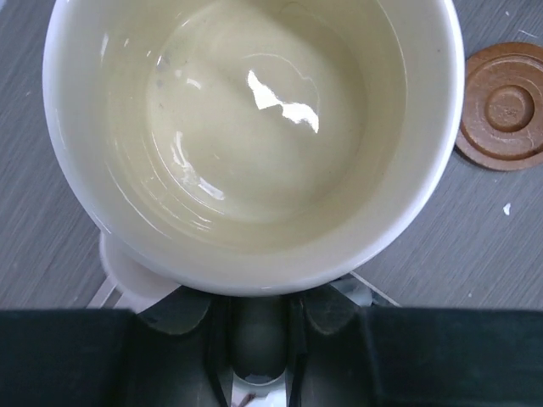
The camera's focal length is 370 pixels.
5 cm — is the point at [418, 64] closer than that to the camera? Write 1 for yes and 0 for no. 0
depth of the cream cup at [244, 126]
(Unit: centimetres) 13.0 cm
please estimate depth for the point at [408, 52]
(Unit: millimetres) 93 mm
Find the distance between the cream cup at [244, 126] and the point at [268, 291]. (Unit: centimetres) 6.4 cm
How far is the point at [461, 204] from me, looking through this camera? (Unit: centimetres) 32.9 cm
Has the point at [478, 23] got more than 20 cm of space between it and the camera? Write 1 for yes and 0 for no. 1
